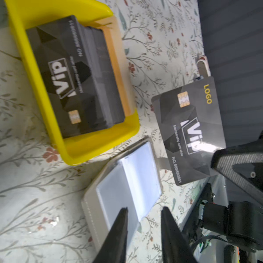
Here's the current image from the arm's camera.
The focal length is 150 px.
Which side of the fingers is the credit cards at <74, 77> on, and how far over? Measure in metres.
Just about 0.060 metres left.
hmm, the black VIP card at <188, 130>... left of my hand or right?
Going by the photo, right.
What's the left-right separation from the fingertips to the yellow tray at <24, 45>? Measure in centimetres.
For the yellow tray at <24, 45>: 7.8 centimetres left.
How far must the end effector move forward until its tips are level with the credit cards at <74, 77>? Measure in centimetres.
Around 7.6 centimetres forward.
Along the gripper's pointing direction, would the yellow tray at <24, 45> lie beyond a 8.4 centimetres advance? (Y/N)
N
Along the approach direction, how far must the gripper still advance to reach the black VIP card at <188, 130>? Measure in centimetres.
The black VIP card at <188, 130>: 5.6 centimetres.
